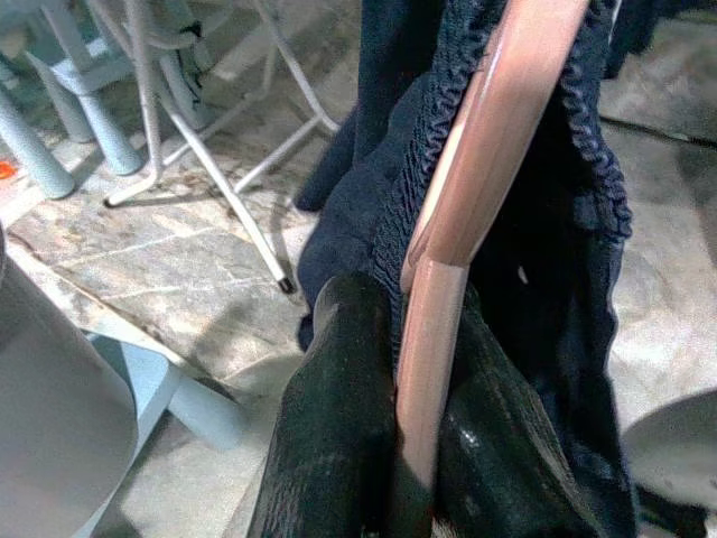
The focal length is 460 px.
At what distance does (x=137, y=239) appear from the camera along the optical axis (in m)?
1.16

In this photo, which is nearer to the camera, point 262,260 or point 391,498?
point 391,498

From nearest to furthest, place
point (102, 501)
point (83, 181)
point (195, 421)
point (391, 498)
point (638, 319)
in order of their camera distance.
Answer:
point (391, 498)
point (102, 501)
point (195, 421)
point (638, 319)
point (83, 181)

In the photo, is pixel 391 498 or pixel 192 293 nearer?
pixel 391 498

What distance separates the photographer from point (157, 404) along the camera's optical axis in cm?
62.2

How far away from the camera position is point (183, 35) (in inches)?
35.49

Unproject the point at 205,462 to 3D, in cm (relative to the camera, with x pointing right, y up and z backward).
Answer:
(-28.5, -35.6, -82.3)

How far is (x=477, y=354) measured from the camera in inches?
2.54

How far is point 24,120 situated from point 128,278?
47.7cm

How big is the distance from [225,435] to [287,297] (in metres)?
0.32

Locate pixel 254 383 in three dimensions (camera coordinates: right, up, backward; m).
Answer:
(-0.213, -0.232, -0.901)

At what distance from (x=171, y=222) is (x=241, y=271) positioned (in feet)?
0.89

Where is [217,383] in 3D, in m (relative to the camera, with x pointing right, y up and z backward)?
(-0.289, -0.234, -0.907)

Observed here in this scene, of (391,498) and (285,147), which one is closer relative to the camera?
(391,498)

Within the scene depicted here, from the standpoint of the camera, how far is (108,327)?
3.289 feet

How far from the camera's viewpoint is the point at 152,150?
991 mm

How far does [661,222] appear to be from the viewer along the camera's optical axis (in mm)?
1094

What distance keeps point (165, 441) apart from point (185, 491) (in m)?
0.10

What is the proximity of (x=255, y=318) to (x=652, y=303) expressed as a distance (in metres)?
0.85

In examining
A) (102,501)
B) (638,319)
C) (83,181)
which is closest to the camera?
(102,501)

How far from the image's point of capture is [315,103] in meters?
1.17

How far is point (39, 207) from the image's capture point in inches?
49.14

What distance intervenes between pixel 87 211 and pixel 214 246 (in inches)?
16.05
